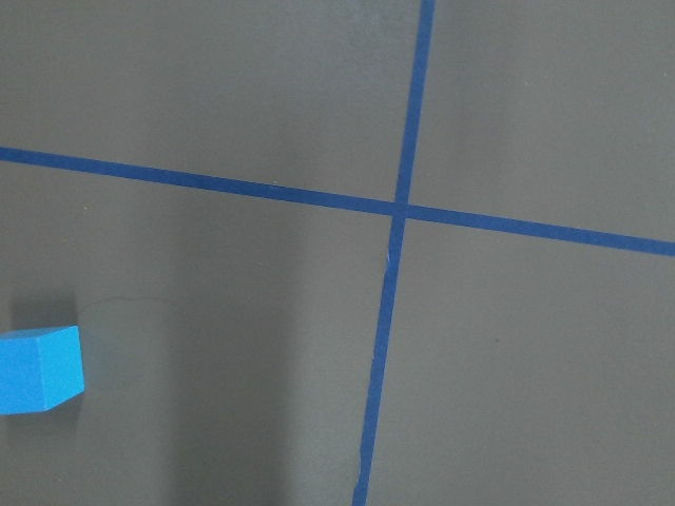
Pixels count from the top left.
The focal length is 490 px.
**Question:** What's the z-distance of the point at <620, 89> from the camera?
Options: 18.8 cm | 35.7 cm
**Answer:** 35.7 cm

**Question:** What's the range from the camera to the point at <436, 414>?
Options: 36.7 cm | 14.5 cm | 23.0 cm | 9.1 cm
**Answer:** 36.7 cm

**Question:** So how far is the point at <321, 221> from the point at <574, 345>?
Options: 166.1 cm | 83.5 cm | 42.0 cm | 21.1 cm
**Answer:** 21.1 cm

